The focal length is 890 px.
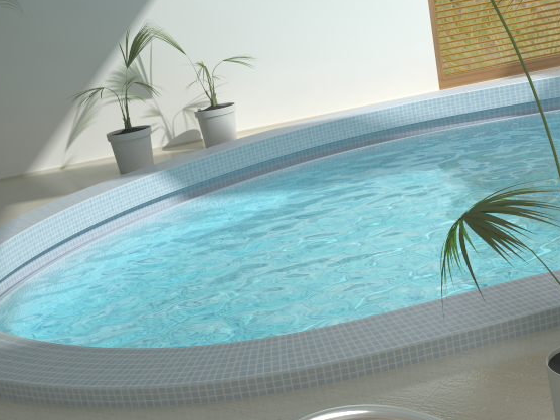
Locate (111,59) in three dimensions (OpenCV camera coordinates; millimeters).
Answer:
(-1681, -1496, 8915)

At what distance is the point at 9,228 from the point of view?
6325 mm

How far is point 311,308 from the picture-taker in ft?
15.4

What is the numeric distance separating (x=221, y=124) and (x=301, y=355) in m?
5.53

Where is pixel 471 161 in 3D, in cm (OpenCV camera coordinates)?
(158, -40, 735)

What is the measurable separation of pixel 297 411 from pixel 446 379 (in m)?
0.53

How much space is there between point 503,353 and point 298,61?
6.42m

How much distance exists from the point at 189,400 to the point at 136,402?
0.69 feet

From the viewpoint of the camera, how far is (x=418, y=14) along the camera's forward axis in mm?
9348

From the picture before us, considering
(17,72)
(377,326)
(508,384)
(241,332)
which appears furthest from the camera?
(17,72)

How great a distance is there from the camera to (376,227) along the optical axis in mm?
5952

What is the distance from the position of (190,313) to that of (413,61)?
534 cm

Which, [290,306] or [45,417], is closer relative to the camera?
[45,417]

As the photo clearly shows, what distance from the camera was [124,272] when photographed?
5961mm

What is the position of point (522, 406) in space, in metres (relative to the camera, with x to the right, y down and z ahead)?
(0.76, 0.62, 2.80)

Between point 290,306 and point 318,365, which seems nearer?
point 318,365

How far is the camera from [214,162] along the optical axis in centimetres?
789

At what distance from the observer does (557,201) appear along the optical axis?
5.80 m

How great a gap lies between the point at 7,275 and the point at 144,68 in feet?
11.4

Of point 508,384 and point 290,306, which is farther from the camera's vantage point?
point 290,306

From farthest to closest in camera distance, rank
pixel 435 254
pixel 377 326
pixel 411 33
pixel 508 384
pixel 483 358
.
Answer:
pixel 411 33 → pixel 435 254 → pixel 377 326 → pixel 483 358 → pixel 508 384

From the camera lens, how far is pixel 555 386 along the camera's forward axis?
7.55 ft

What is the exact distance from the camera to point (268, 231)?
6.33 m
